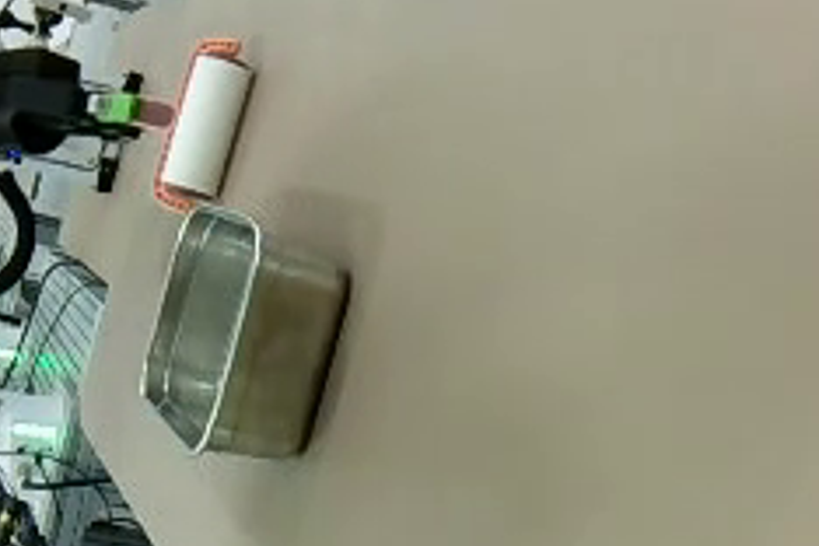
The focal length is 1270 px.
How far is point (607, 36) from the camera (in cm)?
47.9
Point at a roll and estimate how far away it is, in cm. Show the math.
Position in the image: (204, 138)
Endpoints: (185, 195), (226, 57)
Span in the image = sqrt((226 - 185)**2 + (195 - 57)**2) = 144 px
Real span ~ 10.9 cm
Distance from the camera = focal length * real span / span in the image = 1270 * 10.9 / 144 = 96.1 cm
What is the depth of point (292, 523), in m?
0.657
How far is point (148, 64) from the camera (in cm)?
247.3
